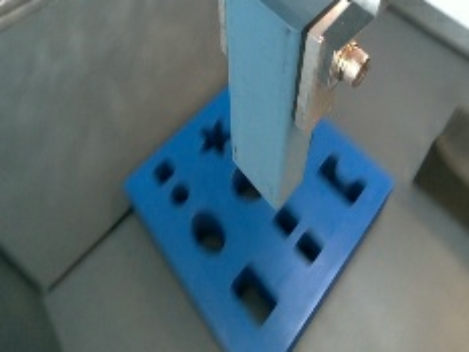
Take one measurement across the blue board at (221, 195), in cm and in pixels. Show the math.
Physical size ≈ 23.0 cm
Edges: (164, 144), (327, 290)
Size in the image = √((327 − 164)² + (290 − 144)²) = 219 px
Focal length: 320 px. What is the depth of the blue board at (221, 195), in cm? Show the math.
Depth = focal length × physical size / size in the image = 320 × 23.0 / 219 = 33.6 cm
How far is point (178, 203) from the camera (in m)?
0.386
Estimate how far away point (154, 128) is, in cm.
42.3
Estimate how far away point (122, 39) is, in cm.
39.9
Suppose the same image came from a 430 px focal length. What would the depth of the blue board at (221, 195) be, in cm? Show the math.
Depth = focal length × physical size / size in the image = 430 × 23.0 / 219 = 45.2 cm
